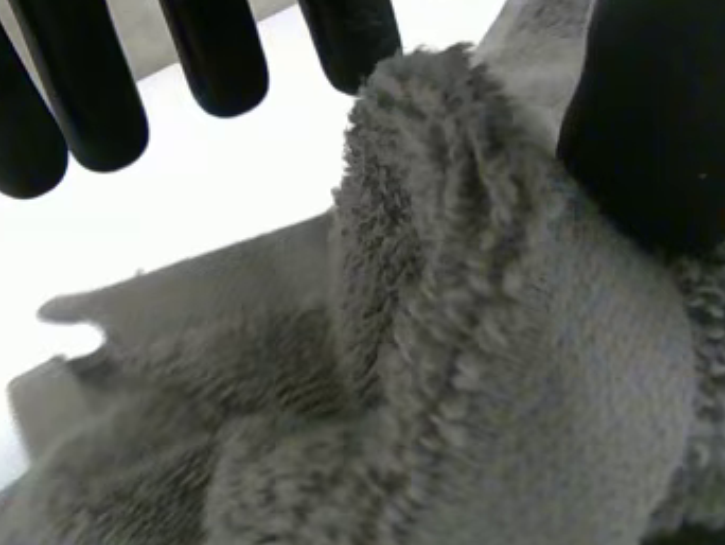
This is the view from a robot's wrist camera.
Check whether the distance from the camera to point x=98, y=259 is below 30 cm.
no
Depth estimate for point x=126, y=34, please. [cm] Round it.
64
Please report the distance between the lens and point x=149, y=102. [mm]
584
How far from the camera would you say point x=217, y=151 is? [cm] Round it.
46
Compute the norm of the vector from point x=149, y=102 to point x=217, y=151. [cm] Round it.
16
